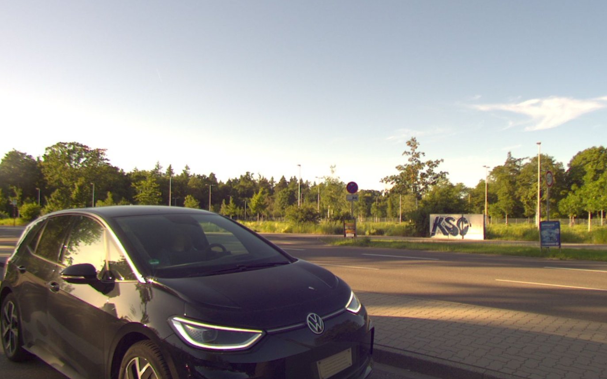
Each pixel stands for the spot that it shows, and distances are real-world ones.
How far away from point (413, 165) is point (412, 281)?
2072cm

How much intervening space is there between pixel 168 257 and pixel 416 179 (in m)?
25.5

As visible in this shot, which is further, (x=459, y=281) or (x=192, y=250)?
(x=459, y=281)

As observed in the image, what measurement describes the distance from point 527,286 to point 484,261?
5243 millimetres

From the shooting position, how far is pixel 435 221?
85.1ft

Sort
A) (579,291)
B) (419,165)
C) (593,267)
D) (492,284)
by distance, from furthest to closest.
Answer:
(419,165) > (593,267) > (492,284) > (579,291)

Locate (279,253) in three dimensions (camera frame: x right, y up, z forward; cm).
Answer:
(-23, -58, 411)

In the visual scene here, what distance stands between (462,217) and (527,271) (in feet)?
47.5

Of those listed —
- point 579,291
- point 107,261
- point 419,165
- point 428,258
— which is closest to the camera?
point 107,261

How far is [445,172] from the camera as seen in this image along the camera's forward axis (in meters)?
28.7

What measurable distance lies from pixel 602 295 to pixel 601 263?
7.36 metres

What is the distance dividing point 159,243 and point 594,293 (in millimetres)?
7314

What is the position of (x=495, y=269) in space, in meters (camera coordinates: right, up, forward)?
(5.00, -2.03, 11.31)

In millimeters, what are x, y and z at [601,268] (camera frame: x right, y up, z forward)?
(8151, -2097, 11794)

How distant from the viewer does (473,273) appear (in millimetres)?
10585

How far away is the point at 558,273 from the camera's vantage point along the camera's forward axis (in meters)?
10.4

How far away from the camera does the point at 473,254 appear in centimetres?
1654

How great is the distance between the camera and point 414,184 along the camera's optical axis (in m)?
28.9

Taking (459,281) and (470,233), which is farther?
(470,233)

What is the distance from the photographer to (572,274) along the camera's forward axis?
10.3m

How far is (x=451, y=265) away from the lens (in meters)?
12.5

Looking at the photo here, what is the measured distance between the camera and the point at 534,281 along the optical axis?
9.02 metres

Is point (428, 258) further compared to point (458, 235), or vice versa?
point (458, 235)
